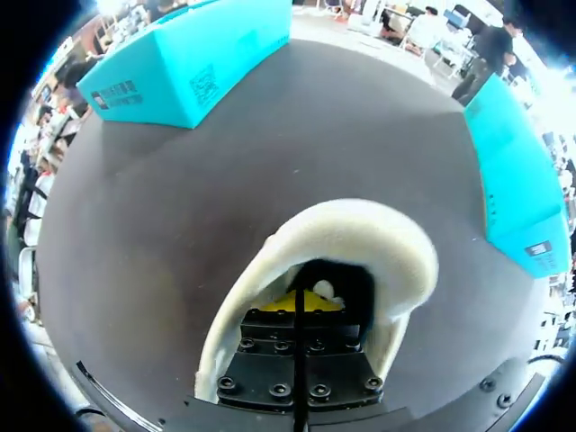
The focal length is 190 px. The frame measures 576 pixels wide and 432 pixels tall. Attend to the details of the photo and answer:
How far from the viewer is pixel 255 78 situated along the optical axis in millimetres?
216

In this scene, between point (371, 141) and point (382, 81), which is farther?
point (382, 81)

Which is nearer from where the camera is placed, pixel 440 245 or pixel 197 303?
pixel 197 303

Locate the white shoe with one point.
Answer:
[359,244]

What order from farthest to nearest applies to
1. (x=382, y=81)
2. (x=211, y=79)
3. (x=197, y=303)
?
(x=382, y=81) → (x=211, y=79) → (x=197, y=303)

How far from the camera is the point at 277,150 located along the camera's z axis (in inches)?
7.04

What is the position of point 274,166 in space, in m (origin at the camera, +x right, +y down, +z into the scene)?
(-0.025, -0.053, 0.174)

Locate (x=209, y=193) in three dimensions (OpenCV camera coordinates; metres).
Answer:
(-0.086, -0.026, 0.162)

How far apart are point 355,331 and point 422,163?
0.21m

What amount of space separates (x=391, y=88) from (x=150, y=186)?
37.4cm

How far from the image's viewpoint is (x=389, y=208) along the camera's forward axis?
6.64 inches

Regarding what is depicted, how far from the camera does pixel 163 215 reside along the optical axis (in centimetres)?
15.4

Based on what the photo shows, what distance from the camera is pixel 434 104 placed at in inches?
9.20

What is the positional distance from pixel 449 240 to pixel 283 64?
0.35 meters

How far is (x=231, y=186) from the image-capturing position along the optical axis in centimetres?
16.6

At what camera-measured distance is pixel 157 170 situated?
16.7 centimetres

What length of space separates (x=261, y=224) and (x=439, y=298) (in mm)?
195

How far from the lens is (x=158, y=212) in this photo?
15.4 centimetres
